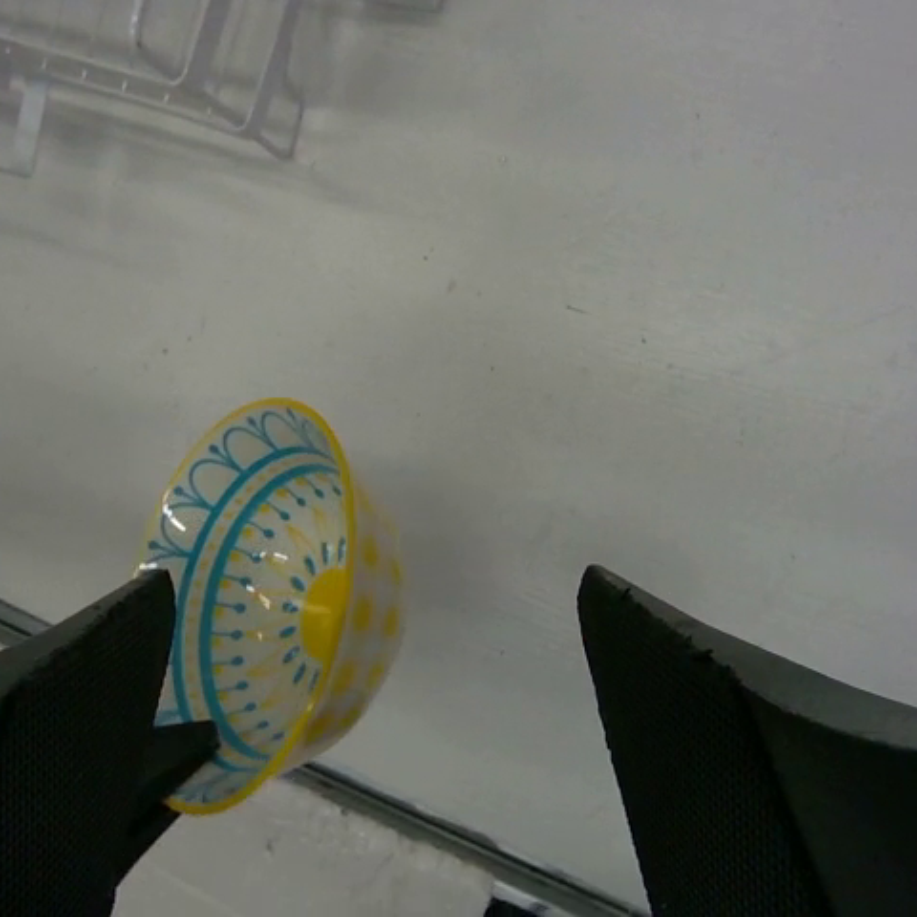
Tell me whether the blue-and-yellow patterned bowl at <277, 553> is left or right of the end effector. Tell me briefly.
Left, that's it.
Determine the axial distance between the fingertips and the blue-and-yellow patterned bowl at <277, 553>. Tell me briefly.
That'd be 6.6 cm.
